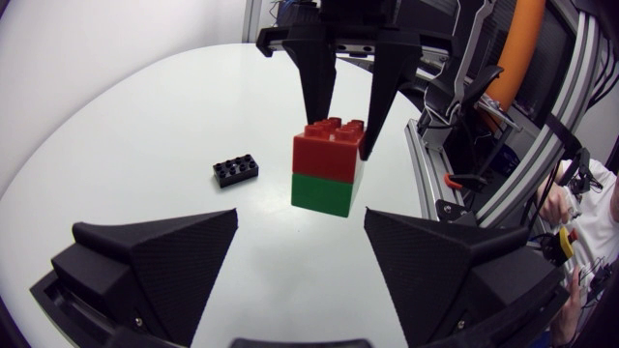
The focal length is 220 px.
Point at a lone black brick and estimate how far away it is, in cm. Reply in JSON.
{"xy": [237, 171], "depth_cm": 30.9}
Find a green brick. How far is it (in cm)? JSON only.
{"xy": [321, 191], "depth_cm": 10.7}
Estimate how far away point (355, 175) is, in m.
0.102
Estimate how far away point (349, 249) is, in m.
0.265
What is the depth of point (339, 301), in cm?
21.1
